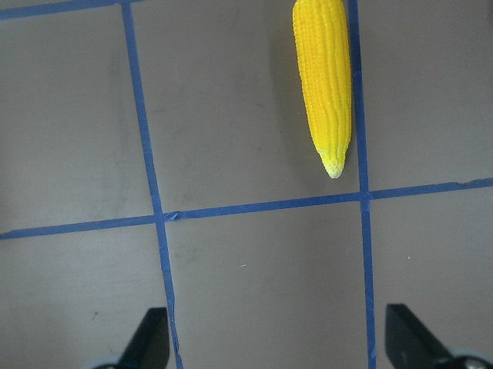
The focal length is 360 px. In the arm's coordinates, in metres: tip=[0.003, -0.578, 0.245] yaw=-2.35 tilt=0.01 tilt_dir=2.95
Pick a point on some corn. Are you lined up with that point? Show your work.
Corn: at (319, 19)
Where the gripper would land: (259, 212)
Gap right in the image ≈ 0.056 m
Gap up in the image ≈ 0.188 m
Image right, in the arm's axes = (cos(yaw), sin(yaw)) = (cos(-2.35), sin(-2.35)) = (-0.703, -0.711)
Image up, in the arm's axes = (-sin(yaw), cos(yaw)) = (0.711, -0.703)
Move = gap right * image right + gap up * image up = 0.056 * (-0.703, -0.711) + 0.188 * (0.711, -0.703) = (0.094, -0.172) m
Goal = tip + move = (0.003, -0.578) + (0.094, -0.172) = (0.097, -0.750) m
Distance to move = sqrt(0.094^2 + (-0.172)^2) = 0.196 m
Lined up (within 0.02 m)? 0.196 >= 0.02, so no
